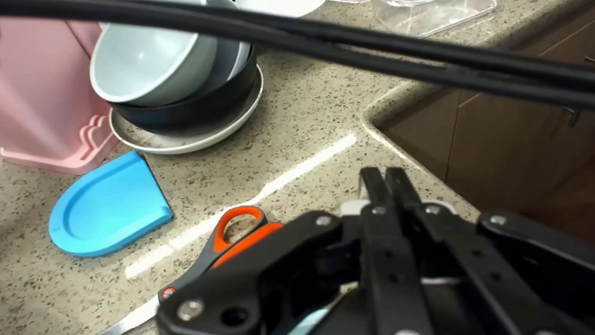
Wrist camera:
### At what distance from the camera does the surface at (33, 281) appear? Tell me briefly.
Roughly 364 millimetres from the viewpoint.

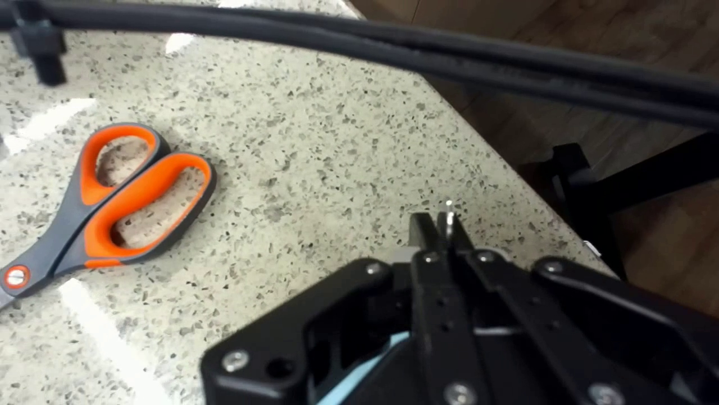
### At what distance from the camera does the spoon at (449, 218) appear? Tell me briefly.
Roughly 166 millimetres from the viewpoint.

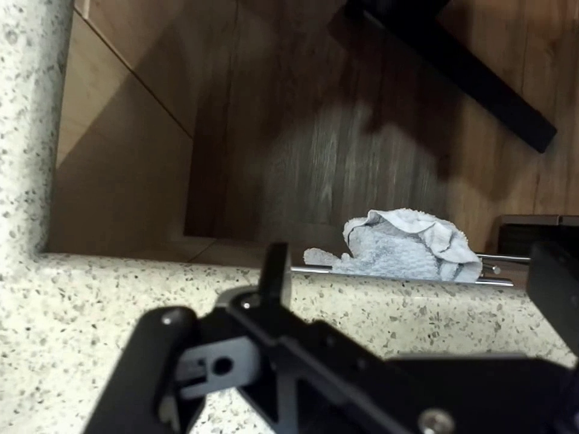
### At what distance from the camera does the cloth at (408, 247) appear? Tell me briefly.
Roughly 384 millimetres from the viewpoint.

